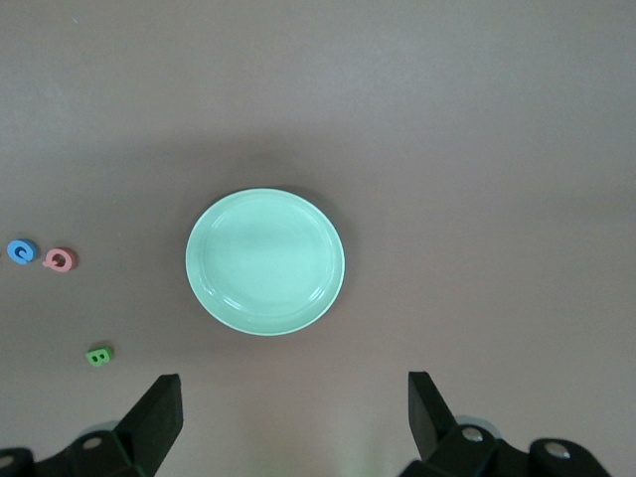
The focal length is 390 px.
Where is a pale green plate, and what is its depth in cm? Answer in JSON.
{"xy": [265, 253], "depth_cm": 49.9}
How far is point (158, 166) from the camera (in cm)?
46.4
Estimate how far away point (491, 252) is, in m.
0.505
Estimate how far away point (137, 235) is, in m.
0.491
